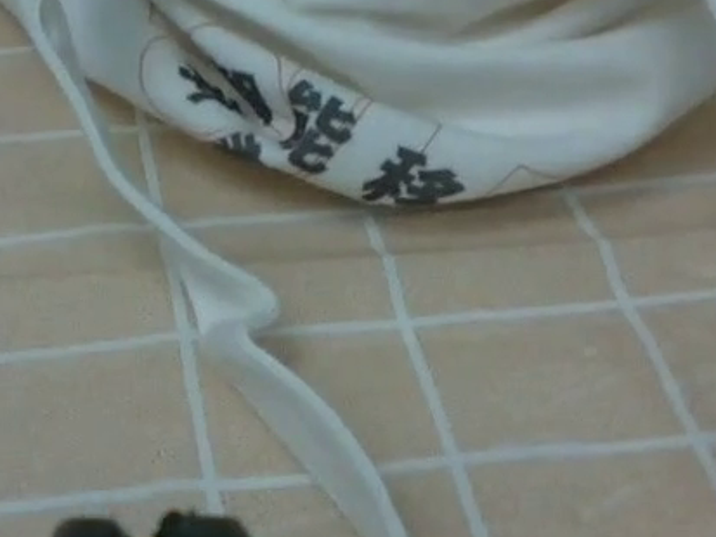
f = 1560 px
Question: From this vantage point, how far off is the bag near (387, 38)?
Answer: It's roughly 34cm from the lens.

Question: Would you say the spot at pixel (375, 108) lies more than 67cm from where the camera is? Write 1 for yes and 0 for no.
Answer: 0

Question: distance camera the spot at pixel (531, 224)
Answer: Maybe 37cm.

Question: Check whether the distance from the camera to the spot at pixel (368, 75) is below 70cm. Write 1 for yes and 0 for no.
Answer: 1

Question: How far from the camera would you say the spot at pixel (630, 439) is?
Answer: Its depth is about 32cm.

